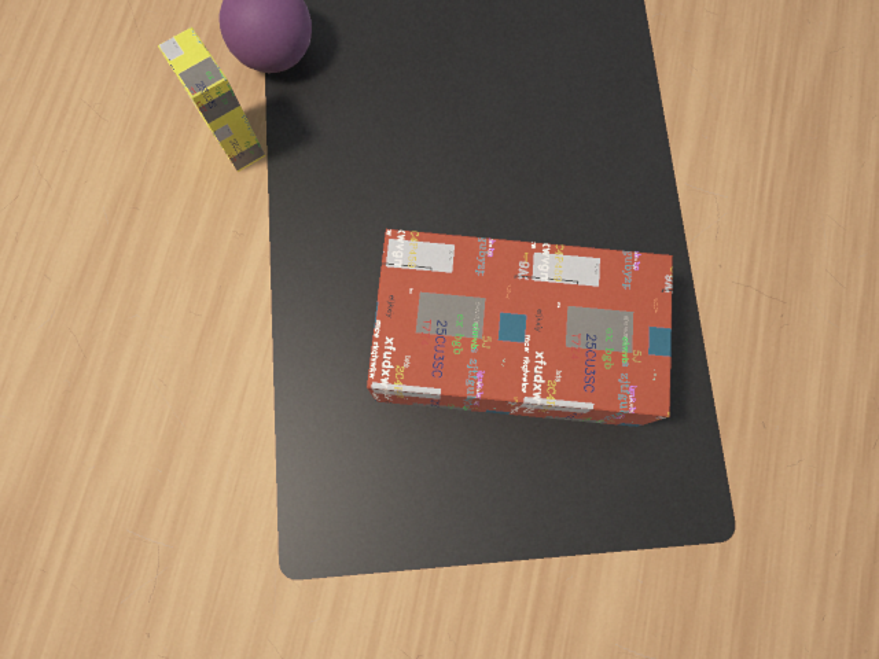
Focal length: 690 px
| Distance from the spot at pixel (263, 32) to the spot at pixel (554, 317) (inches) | 9.6 |
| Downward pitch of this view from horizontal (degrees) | 77 |
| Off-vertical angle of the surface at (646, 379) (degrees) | 90 |
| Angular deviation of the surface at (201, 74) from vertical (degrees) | 90 |
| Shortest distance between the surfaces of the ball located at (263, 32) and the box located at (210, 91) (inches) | 0.9 |
